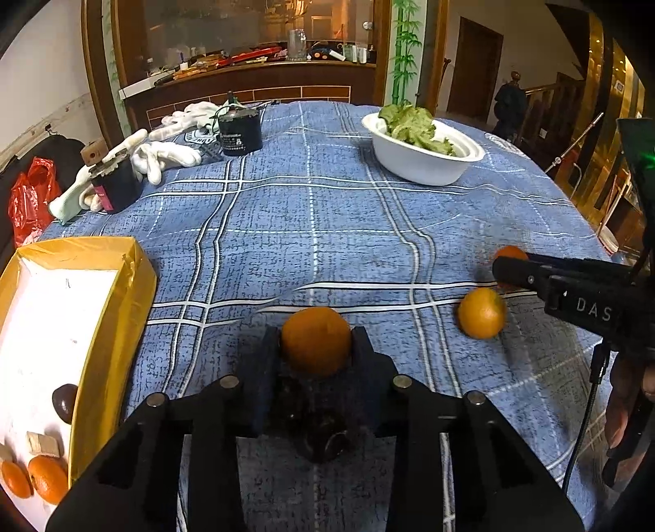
Is distance camera to the yellow box at pixel x=118, y=303 smaller than 30 cm? Write 1 for yes and 0 for no. Answer: 1
Has pixel x=310, y=106 got more than 20 cm of space between it and the camera? Write 1 for yes and 0 for no. Answer: 1
Estimate how far from the lens pixel x=138, y=294 is. Answer: Close to 13 cm.
From where this photo was taken, how far away is pixel x=215, y=364? Answer: Depth: 12 cm.
What's the camera's distance to pixel x=464, y=130? Answer: Depth: 40 cm.
Seen from the camera, which is farther off, pixel x=147, y=366 or pixel x=394, y=423? Answer: Probably pixel x=147, y=366.
i need the depth for pixel x=278, y=340 Answer: It's about 11 cm away.
